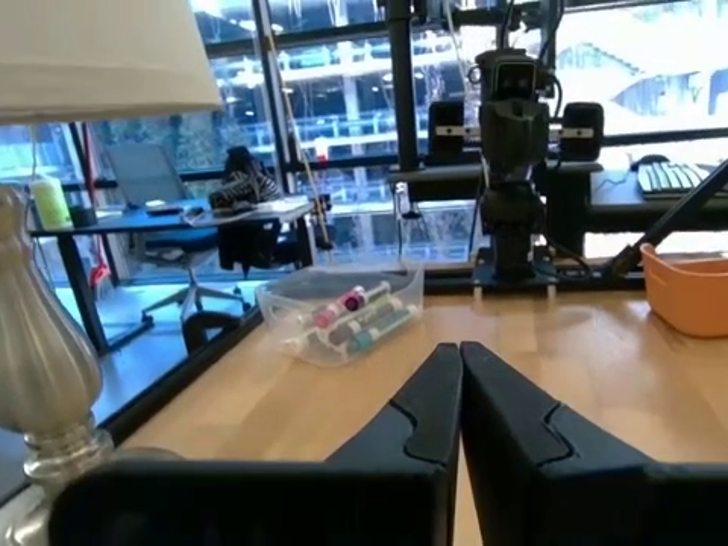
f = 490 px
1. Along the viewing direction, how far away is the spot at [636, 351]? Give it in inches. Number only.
19.8
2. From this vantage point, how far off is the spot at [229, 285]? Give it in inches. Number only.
134.4
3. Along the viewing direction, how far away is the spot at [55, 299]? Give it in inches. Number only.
12.2
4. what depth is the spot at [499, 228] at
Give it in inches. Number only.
27.4
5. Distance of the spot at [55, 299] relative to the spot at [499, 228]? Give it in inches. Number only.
21.5
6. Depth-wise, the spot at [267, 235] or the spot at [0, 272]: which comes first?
spot at [0, 272]
